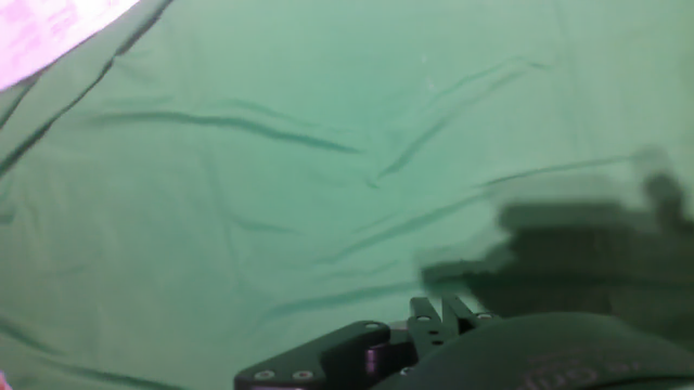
camera-nearest of pixel (61, 152) and pixel (617, 112):
Pixel (617, 112).
camera-nearest of pixel (501, 130) and pixel (121, 114):
Pixel (501, 130).
camera-nearest of pixel (35, 191) and pixel (352, 170):
Pixel (352, 170).
pixel (34, 146) depth estimate:
533 millimetres.
